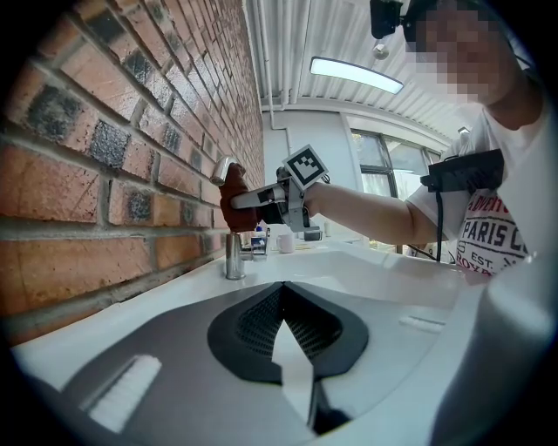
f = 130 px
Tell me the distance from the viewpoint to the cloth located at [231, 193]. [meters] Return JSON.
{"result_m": 0.234}
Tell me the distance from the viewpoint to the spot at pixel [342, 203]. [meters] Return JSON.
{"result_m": 0.227}
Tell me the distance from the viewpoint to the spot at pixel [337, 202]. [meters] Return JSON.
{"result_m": 0.229}
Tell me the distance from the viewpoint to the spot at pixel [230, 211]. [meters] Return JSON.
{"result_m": 0.237}
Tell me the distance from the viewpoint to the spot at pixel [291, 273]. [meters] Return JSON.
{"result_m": 0.443}
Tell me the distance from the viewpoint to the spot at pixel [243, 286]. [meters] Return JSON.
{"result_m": 0.227}
